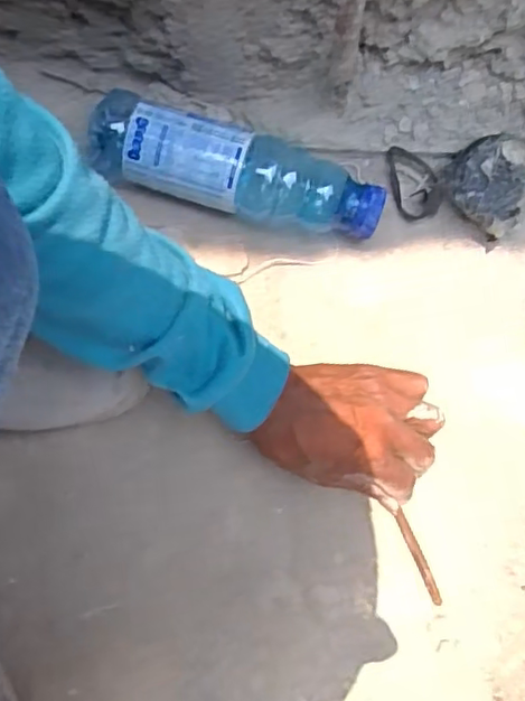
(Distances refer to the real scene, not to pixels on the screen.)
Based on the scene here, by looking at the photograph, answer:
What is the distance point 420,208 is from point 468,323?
0.312 ft

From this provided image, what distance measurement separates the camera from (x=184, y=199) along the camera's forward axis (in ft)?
1.700

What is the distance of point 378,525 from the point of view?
495 mm

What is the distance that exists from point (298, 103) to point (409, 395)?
243 millimetres

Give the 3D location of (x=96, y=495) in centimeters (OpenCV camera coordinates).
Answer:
(-12.0, 10.5, 50.6)

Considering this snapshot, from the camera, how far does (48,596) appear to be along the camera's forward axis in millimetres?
491

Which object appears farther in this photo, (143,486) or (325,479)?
(143,486)

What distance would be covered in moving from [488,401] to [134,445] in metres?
0.263

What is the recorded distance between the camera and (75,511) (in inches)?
19.83

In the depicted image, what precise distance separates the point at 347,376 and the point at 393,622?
0.179m

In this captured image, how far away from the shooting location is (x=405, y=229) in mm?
522

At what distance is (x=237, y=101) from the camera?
0.526m

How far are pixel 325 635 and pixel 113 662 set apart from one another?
0.484ft

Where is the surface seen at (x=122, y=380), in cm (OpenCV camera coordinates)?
(-9.4, 2.0, 46.6)

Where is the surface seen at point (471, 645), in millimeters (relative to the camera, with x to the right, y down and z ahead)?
(146, 205, 475)

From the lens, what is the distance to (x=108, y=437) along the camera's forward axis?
0.509 m

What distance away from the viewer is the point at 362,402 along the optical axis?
0.430 meters

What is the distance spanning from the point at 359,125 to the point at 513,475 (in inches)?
11.23

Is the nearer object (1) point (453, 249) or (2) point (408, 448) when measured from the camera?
(2) point (408, 448)

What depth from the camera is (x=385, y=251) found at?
0.524 m
